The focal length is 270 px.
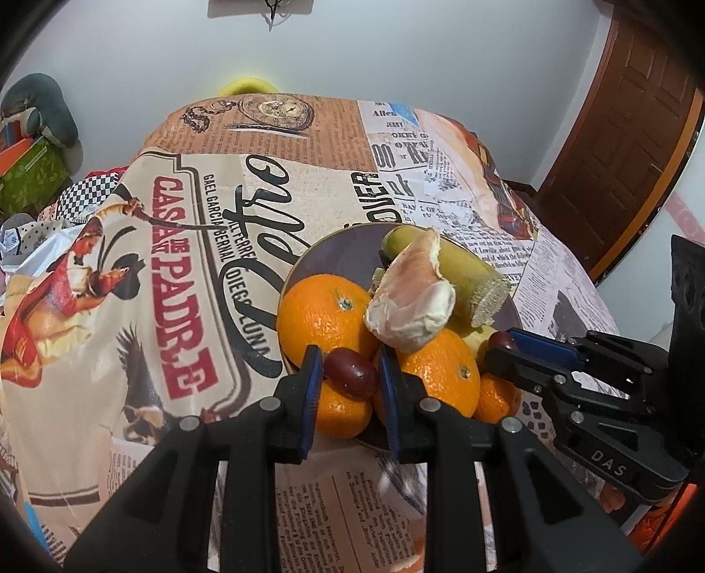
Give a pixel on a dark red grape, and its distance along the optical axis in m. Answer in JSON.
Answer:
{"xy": [351, 373], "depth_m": 0.118}

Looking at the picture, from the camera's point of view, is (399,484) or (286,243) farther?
(286,243)

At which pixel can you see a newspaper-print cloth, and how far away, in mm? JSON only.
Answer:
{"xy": [146, 272], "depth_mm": 169}

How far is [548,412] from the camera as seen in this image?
0.089m

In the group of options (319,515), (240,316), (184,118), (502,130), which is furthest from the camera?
(502,130)

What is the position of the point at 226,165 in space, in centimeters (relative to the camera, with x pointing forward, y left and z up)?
(28.6, 15.7, 14.8)

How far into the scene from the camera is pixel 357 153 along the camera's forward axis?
380 millimetres

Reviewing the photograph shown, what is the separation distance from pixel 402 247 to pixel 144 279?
0.206 m

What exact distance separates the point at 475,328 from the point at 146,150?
0.401m

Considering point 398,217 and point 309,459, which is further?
point 398,217

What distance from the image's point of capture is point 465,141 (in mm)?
432

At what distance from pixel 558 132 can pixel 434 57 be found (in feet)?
4.174

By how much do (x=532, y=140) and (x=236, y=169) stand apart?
6.711 feet

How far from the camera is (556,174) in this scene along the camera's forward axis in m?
1.513

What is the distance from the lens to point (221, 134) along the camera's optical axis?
299 millimetres

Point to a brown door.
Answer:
(625, 145)

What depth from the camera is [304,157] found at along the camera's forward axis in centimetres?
34.0

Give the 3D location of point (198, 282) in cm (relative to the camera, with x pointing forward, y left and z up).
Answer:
(19.0, 12.3, 0.1)

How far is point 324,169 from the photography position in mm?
343

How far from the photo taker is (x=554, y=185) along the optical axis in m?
1.560
